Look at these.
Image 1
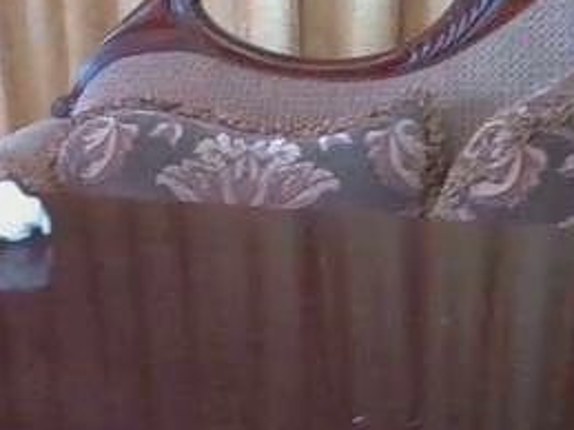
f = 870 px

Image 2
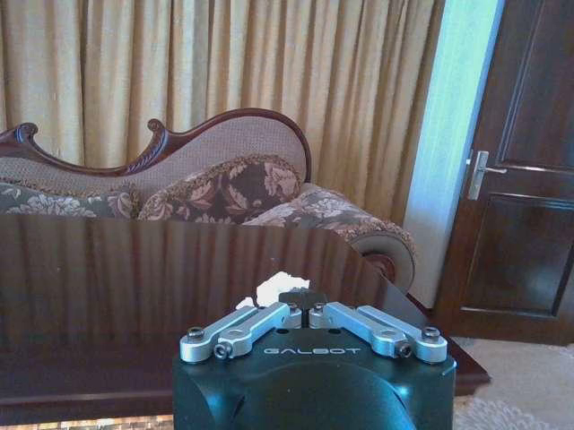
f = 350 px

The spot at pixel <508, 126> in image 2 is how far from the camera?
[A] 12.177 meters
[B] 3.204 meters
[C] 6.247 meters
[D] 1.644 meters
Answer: [D]
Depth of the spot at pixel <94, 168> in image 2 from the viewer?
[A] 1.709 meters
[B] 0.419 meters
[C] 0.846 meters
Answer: [A]
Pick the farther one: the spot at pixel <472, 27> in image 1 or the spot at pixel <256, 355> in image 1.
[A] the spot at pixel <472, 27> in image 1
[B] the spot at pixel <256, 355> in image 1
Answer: [A]
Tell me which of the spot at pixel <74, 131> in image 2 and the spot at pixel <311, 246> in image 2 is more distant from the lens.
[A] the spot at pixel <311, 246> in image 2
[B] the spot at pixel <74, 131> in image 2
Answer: [B]
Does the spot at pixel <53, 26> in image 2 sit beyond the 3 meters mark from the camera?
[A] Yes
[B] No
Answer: [B]
